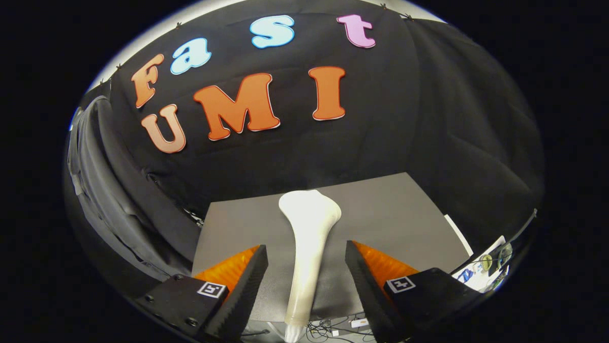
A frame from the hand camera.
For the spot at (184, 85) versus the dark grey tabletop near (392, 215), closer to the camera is the dark grey tabletop near (392, 215).
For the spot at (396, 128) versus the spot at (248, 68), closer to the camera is the spot at (248, 68).
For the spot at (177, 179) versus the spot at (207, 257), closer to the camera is the spot at (207, 257).
